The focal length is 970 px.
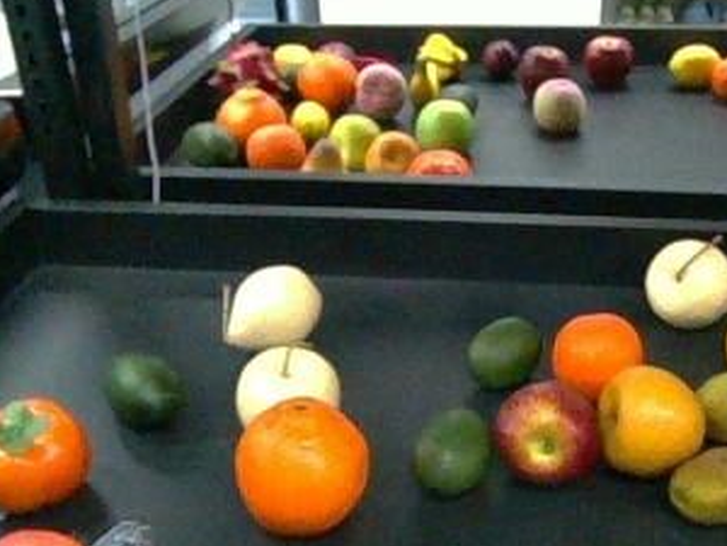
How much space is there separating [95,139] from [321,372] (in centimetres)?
48.2

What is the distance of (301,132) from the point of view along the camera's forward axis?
153.3cm

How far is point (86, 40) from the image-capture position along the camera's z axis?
108.7cm

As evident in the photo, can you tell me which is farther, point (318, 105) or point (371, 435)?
point (318, 105)

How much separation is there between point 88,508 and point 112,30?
57.0cm

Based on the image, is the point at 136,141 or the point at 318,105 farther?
the point at 318,105

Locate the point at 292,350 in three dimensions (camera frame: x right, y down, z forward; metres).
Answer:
(-0.059, 0.066, 0.826)

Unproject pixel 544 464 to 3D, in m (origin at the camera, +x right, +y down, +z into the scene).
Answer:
(0.138, 0.146, 0.720)

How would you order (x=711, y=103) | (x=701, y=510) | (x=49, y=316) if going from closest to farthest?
(x=701, y=510), (x=49, y=316), (x=711, y=103)

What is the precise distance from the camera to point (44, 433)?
73.5 centimetres

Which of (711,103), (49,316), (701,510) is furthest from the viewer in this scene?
(711,103)

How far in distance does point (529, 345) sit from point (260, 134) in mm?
649

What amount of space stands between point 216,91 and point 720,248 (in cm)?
93.7

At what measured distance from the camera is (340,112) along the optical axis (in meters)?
1.64

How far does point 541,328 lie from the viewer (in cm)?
94.8

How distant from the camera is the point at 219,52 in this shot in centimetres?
174.4

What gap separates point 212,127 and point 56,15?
0.36 meters

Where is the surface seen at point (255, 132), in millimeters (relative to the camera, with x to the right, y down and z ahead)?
(-148, -195, 1396)

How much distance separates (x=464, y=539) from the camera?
2.258 feet

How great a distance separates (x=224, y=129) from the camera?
1.43 m

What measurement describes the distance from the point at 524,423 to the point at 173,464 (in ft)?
0.94

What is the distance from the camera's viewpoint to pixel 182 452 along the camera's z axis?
80.5 cm
